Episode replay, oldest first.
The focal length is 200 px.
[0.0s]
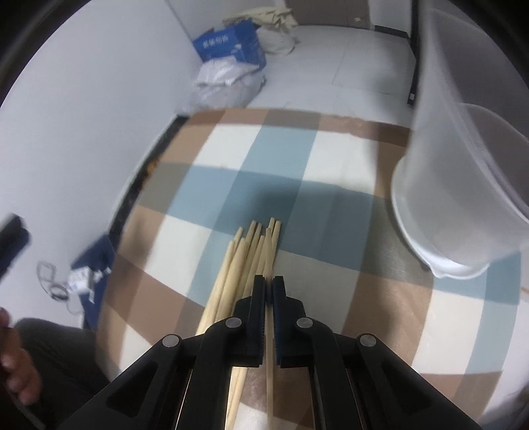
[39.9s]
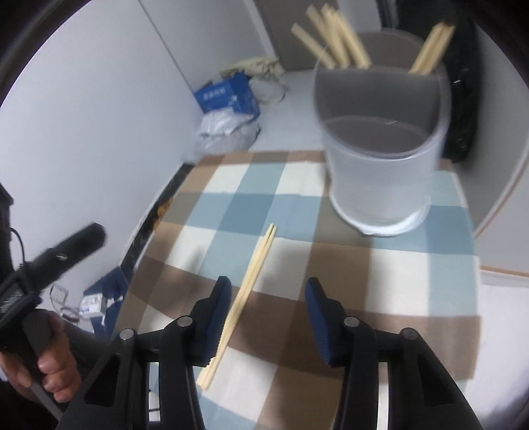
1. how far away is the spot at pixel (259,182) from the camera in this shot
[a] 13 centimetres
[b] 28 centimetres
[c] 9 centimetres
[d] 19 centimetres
b
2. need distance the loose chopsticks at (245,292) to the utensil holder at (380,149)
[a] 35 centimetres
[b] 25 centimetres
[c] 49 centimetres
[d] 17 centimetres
d
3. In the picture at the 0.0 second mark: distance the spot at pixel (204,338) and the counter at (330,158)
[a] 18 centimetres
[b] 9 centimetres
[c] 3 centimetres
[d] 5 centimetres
a
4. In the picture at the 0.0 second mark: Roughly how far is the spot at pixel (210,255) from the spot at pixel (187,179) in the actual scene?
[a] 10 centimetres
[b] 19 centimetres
a
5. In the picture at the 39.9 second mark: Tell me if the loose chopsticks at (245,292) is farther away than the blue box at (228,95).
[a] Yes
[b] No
b
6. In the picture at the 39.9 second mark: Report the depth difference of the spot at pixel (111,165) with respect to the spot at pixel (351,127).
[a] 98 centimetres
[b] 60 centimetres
b
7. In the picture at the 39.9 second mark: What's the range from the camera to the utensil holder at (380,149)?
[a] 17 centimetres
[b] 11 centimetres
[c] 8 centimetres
b
